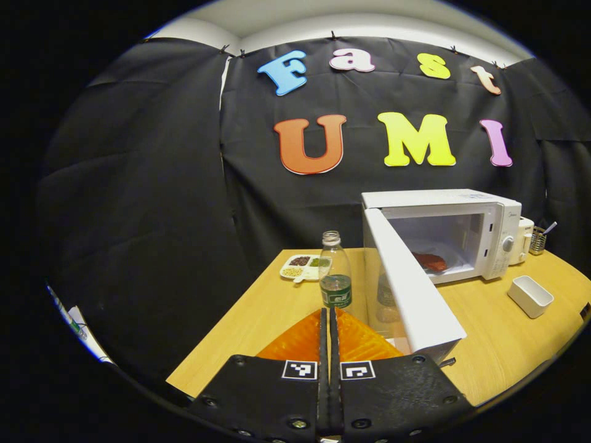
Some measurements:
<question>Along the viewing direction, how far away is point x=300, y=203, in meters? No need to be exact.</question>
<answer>0.82m</answer>
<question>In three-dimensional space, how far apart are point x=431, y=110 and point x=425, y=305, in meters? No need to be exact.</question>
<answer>0.97m</answer>
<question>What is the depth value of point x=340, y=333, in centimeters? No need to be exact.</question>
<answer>10cm</answer>
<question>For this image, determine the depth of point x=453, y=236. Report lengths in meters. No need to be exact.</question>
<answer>0.46m</answer>
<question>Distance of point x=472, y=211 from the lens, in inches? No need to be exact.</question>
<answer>11in</answer>
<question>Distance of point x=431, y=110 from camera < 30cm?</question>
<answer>no</answer>
